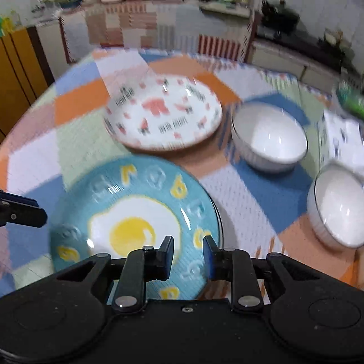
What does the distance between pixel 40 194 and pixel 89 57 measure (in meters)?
0.468

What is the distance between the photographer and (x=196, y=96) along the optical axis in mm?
372

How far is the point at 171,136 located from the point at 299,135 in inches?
7.95

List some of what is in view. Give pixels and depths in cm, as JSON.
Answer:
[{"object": "white rabbit plate", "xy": [163, 112], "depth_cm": 35.7}, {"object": "blue egg plate", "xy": [134, 221], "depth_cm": 24.5}, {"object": "white tissue pack", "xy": [344, 140], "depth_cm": 28.4}]

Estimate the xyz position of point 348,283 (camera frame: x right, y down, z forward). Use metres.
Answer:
(0.247, 0.146, 0.208)

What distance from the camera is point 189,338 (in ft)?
0.136

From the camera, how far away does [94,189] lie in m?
0.253

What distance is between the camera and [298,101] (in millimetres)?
412

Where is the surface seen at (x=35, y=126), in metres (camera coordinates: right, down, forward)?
(-0.315, -0.126, 0.358)

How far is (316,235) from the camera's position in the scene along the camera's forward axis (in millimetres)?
251

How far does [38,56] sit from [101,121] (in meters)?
0.454

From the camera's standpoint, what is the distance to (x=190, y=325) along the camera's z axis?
46 millimetres

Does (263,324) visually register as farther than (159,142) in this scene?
No

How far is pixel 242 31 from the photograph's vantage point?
0.913 metres

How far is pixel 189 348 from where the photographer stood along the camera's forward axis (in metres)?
0.038

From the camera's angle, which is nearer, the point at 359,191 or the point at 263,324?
the point at 263,324

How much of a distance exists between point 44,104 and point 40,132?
0.350 feet

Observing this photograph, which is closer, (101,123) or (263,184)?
(263,184)
